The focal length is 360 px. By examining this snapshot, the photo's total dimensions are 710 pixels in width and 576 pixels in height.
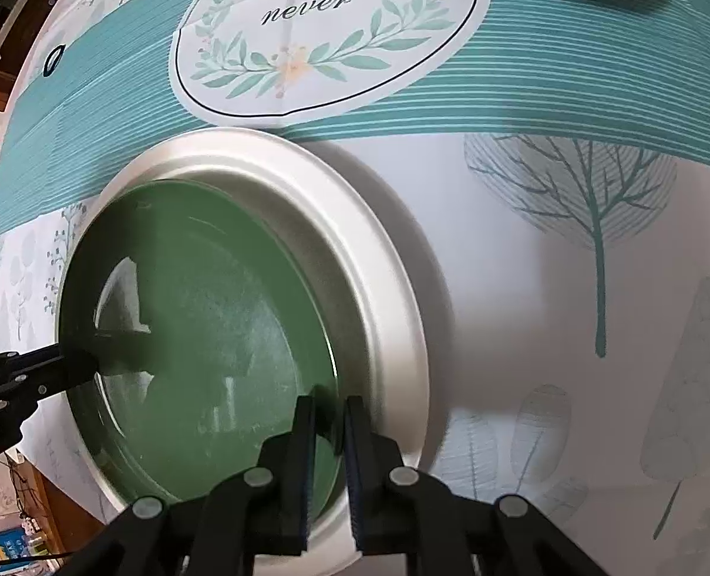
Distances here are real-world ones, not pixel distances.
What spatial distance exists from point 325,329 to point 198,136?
10.8 centimetres

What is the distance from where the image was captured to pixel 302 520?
6.4 cm

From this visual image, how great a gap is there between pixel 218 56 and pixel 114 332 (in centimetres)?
16.7

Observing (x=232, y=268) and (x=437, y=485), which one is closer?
(x=437, y=485)

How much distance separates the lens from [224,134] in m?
0.139

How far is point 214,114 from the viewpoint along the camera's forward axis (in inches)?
6.43

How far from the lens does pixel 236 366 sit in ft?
0.444

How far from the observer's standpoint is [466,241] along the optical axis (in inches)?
4.99

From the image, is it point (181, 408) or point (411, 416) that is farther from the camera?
point (181, 408)

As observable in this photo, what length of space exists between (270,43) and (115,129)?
126 mm

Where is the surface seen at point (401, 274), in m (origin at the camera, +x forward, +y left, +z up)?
(0.115, -0.015, 0.004)

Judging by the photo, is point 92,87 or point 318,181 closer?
point 318,181

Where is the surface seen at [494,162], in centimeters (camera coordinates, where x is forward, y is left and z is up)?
(12.5, -5.4, 4.8)

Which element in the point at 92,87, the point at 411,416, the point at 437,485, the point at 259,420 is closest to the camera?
the point at 437,485

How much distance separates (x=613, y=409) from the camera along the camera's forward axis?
0.349 ft

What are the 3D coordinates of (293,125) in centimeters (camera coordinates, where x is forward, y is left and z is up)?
(14.9, 2.7, 7.4)

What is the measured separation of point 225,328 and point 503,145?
0.434 feet

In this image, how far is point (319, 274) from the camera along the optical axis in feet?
0.392

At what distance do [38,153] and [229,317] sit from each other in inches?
12.51

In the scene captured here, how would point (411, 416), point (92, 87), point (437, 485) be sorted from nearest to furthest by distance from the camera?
point (437, 485) → point (411, 416) → point (92, 87)

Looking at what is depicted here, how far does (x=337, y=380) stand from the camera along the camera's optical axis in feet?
0.365

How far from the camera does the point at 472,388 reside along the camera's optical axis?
0.123 meters

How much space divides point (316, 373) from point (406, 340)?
0.105 feet
